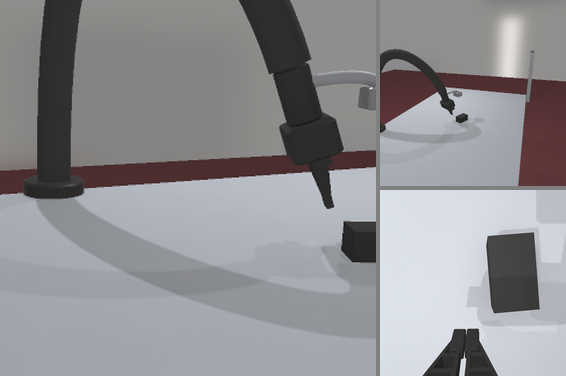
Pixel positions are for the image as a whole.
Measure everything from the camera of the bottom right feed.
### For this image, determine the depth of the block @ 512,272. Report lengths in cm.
11.9 cm or so.

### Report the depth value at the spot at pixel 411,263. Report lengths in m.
Roughly 0.158 m from the viewpoint.

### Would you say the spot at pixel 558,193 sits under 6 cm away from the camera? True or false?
false

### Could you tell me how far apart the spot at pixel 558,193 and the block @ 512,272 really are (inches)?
Best guess: 4.4 in.

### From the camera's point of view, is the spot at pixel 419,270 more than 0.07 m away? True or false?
true

